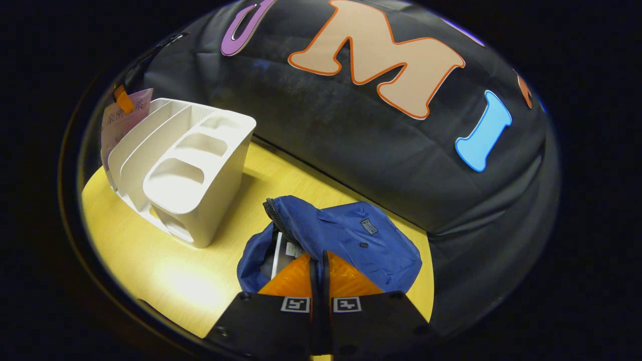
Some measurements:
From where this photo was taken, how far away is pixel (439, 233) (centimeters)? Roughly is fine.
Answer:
Roughly 56 cm.
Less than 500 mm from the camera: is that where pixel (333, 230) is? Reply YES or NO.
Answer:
YES.
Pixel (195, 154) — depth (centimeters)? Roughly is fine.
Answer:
Roughly 19 cm.
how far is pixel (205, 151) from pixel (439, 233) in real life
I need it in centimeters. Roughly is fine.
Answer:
Roughly 87 cm.
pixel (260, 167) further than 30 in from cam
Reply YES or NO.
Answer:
NO.
